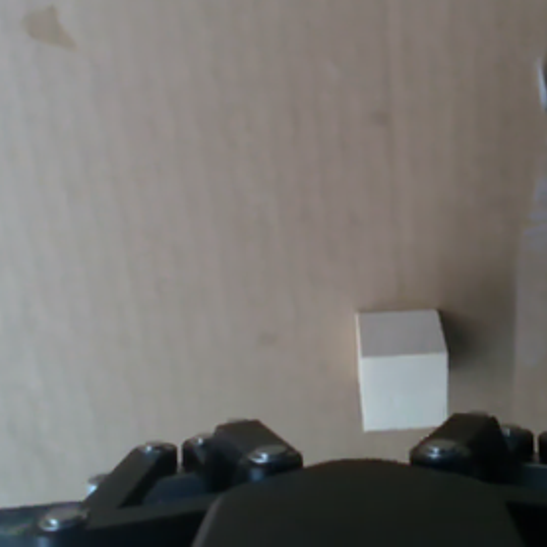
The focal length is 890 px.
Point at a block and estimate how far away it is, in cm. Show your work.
Pixel: (402, 357)
Edges: (401, 312), (405, 428)
Size in the image = √((405 − 401)² + (428 − 312)²) = 116 px
Physical size ≈ 4.0 cm
Distance from the camera = focal length × physical size ÷ size in the image = 890 × 4.0 ÷ 116 = 30.7 cm
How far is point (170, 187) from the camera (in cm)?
30.5
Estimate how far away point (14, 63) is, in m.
0.287
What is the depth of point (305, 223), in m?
0.313
